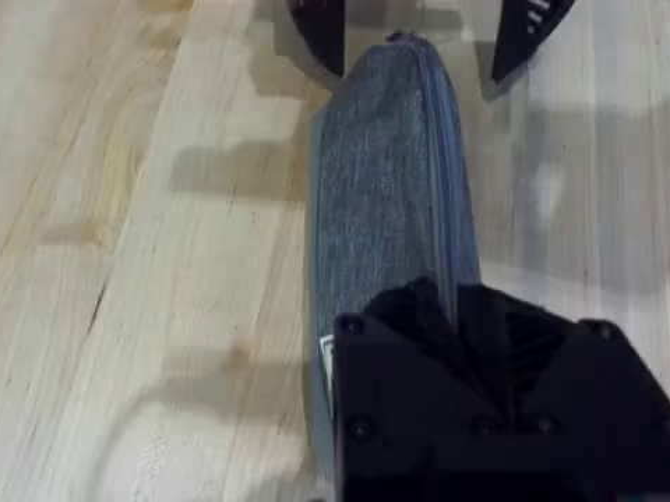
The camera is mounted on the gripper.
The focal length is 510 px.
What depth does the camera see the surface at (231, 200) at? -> roughly 30.7 centimeters
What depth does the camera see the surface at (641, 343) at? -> roughly 28.5 centimeters
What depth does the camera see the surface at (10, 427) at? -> roughly 25.7 centimeters
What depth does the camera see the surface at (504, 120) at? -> roughly 33.4 centimeters
